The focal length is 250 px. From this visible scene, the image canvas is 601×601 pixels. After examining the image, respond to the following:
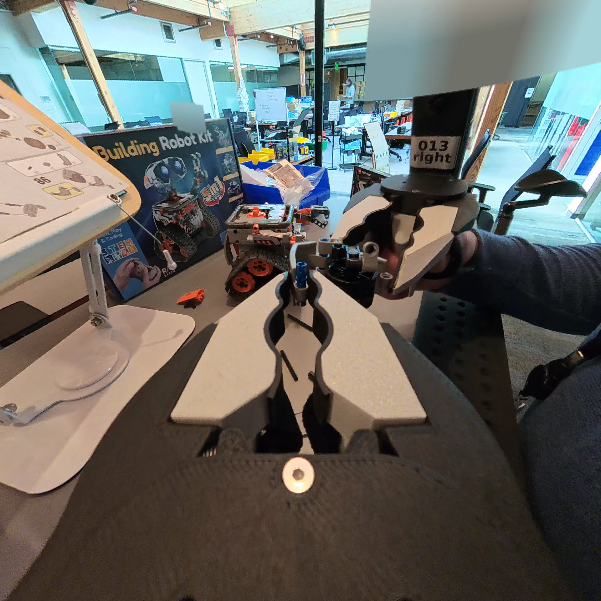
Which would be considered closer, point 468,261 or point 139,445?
point 139,445

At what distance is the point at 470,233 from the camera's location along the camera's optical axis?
0.884 ft

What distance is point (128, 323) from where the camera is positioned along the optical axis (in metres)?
0.37

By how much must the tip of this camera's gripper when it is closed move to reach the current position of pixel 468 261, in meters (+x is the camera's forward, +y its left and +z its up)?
(0.129, -0.187, 0.028)

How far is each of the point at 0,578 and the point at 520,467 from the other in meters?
0.39

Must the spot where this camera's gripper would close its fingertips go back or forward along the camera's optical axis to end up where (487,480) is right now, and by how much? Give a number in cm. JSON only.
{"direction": "back", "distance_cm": 10.0}

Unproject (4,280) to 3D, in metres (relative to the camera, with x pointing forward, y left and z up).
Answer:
(0.182, 0.213, 0.014)

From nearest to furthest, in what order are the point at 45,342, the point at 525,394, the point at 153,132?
the point at 525,394
the point at 45,342
the point at 153,132

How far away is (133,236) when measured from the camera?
0.40m

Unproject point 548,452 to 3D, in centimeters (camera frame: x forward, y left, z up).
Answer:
(18.4, -18.1, -11.1)

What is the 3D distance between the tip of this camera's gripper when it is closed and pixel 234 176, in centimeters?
46.6

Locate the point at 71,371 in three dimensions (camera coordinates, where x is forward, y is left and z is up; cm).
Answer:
(29.9, 27.1, -8.4)

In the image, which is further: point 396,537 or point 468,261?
point 468,261

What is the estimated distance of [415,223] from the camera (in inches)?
7.74

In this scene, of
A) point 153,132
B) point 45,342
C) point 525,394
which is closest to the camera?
point 525,394

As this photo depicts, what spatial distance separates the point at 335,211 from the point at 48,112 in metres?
7.12

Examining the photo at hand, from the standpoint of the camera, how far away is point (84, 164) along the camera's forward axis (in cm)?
28.4

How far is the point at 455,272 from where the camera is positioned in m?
0.28

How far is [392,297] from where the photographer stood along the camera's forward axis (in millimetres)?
271

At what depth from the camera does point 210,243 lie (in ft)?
1.72

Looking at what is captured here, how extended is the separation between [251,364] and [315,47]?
173.6 centimetres

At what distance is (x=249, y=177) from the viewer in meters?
0.59

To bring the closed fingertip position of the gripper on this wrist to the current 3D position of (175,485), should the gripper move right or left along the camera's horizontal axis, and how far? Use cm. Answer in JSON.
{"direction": "left", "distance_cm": 2.4}

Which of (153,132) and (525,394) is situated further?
(153,132)

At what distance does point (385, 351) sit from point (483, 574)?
0.05 meters

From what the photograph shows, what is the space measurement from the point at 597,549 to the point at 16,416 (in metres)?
0.46

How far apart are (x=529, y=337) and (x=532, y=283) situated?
5.578 feet
